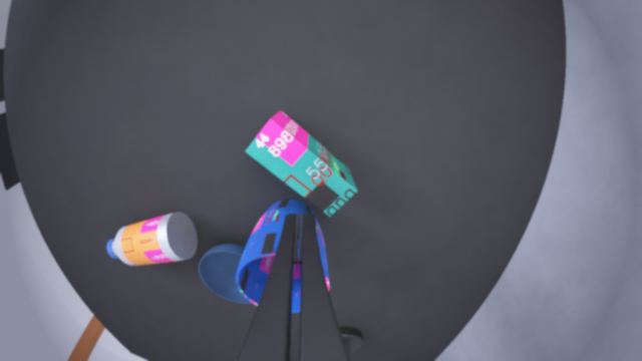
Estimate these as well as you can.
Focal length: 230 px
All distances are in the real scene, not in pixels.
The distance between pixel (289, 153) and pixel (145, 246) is 0.196 m.
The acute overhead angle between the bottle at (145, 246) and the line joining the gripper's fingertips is 15°.
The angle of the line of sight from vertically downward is 24°.
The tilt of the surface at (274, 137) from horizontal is 0°.
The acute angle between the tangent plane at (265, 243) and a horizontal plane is 89°.
